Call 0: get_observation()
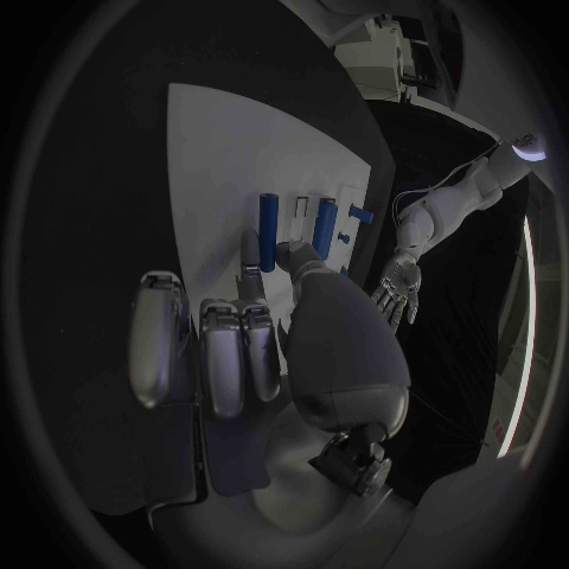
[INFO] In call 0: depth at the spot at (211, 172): 99 millimeters
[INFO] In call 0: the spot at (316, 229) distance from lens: 189 millimeters
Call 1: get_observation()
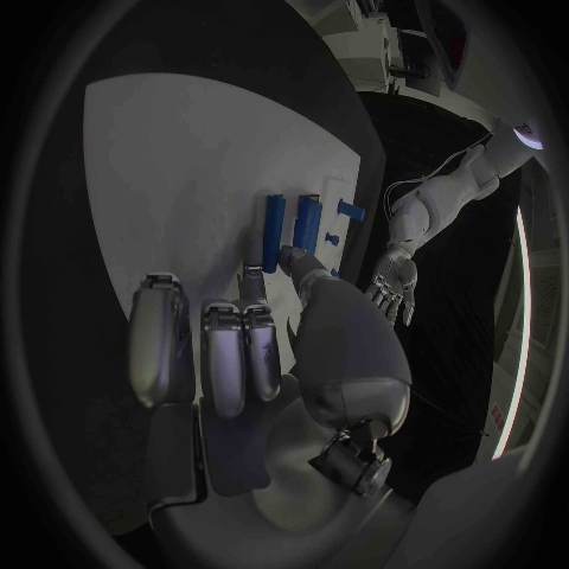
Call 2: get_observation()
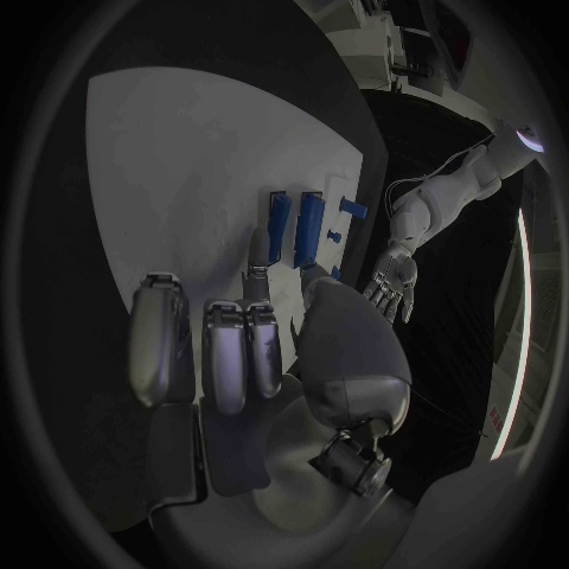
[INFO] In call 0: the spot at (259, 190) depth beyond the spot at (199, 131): 53 millimeters
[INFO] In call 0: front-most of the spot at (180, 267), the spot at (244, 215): the spot at (180, 267)
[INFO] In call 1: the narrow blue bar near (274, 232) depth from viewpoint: 135 millimeters
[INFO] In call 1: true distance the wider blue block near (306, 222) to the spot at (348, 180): 181 millimeters
